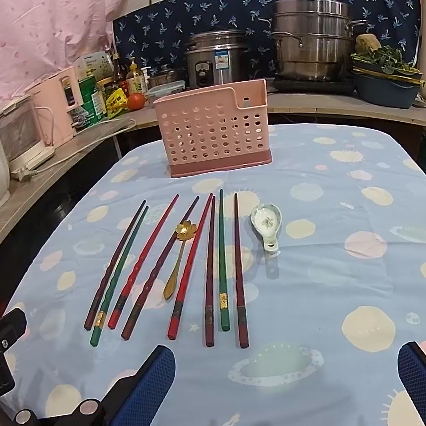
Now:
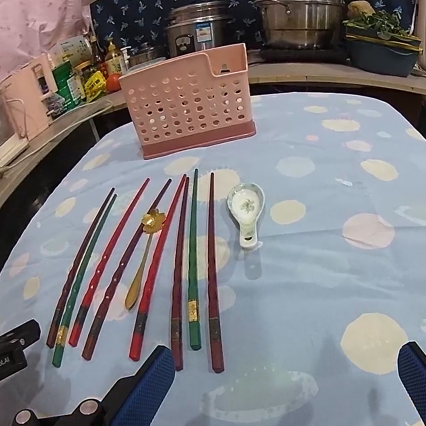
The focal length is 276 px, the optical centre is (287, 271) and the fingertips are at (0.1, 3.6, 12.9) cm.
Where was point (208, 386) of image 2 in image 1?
[235, 358]
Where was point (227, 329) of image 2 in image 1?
[251, 316]
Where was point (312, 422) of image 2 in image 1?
[319, 387]
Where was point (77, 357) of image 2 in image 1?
[116, 337]
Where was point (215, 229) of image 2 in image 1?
[240, 239]
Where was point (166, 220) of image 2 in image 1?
[197, 230]
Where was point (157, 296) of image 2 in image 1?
[191, 290]
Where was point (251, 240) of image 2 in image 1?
[274, 246]
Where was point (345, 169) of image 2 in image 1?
[349, 195]
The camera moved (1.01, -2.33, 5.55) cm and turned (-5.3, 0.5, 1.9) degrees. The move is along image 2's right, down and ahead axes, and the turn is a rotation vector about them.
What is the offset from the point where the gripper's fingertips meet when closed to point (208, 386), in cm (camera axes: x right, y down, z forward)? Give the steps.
Match in image 1: (235, 358)
Lens distortion: too large to triangulate
Depth by eye ≈ 16.7 cm
Right of the camera ≈ -5.3 cm
Down from the camera ≈ 7.6 cm
Offset = (right, down, depth) − fingertips = (-5.3, 7.6, 16.7) − (0.1, 3.6, 12.9) = (-5.4, 4.0, 3.8) cm
Would the fingertips close on that exact spot? no
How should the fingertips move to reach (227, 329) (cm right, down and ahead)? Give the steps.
Match in image 1: (251, 316)
Lens distortion: small
Without the rotation = (251, 316) rotated by (5.3, -0.5, -1.9) degrees = (250, 291)
Disparity in y = 291 − 329 = -38 px
Pixels from centre = 291 − 271 = 20 px
Depth = (focal length × move down − pixels from centre × move ahead) ÷ disparity = (276 × (-2.33) − 20 × 5.55) ÷ (-38) = (-643.08 − 111) ÷ (-38) = -754.08 ÷ (-38) = 19.8 cm
Right of the camera ≈ -4.5 cm
Down from the camera ≈ 4.3 cm
Offset = (right, down, depth) − fingertips = (-4.5, 4.3, 19.8) − (0.1, 3.6, 12.9) = (-4.6, 0.7, 6.9) cm
Would the fingertips close on that exact spot? no
